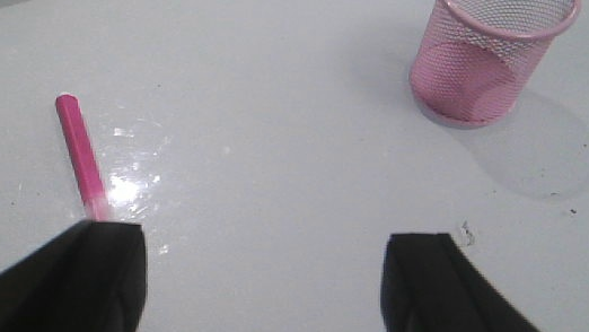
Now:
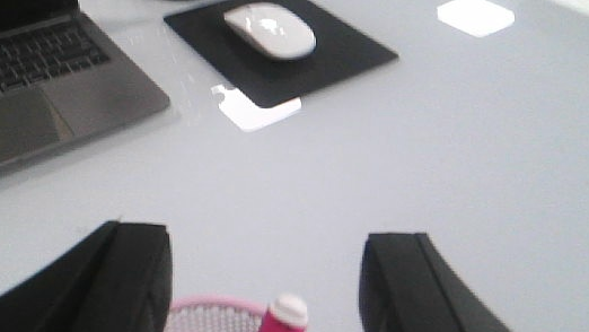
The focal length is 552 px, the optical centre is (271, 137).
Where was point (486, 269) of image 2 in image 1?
out of view
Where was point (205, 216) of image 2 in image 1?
out of view
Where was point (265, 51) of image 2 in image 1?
out of view
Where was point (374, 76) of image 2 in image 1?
out of view
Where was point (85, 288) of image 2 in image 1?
on the gripper
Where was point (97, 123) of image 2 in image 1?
out of view
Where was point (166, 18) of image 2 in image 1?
out of view
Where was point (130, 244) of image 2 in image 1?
on the gripper
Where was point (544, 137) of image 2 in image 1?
out of view
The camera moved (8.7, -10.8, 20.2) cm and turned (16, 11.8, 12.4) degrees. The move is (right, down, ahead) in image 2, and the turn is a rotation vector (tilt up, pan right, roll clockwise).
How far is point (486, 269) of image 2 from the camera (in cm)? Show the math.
Match in image 1: out of view, so can't triangulate
Estimated depth: about 35.4 cm
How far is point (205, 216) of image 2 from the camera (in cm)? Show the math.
Match in image 1: out of view, so can't triangulate
Estimated depth: about 38.6 cm
